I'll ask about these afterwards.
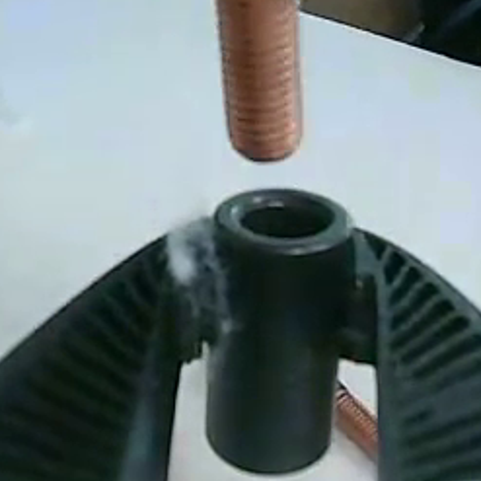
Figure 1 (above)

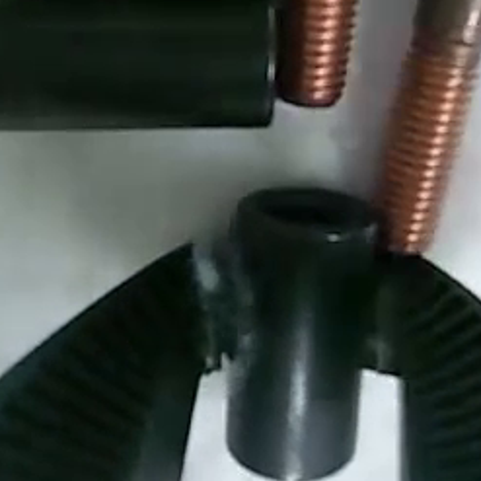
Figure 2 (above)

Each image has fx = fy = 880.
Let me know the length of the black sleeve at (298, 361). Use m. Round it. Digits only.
0.04
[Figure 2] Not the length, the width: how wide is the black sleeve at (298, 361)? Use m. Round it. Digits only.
0.02
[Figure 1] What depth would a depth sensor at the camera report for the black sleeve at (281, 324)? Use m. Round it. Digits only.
0.12
